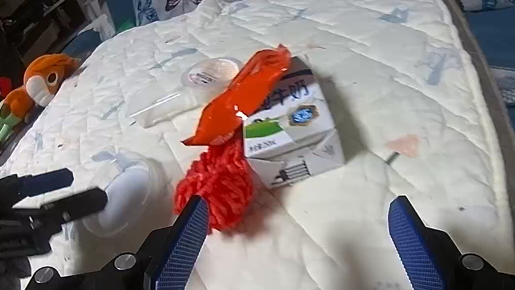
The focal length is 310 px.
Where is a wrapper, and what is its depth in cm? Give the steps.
Position in the image: (246, 94)
Endpoints: (198, 145), (286, 47)
Size in the image = √((286 - 198)² + (145 - 47)²) = 132 px
Real size ≈ 10.6 cm
Depth = focal length × real size / size in the image = 310 × 10.6 / 132 = 24.9 cm
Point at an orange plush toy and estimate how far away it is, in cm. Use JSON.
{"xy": [43, 84], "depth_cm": 50.4}
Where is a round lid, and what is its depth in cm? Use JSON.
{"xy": [125, 198], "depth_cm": 26.3}
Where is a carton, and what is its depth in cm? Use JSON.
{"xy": [296, 133], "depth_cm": 20.4}
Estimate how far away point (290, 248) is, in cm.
19.2
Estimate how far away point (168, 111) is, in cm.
34.2
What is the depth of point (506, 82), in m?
0.627
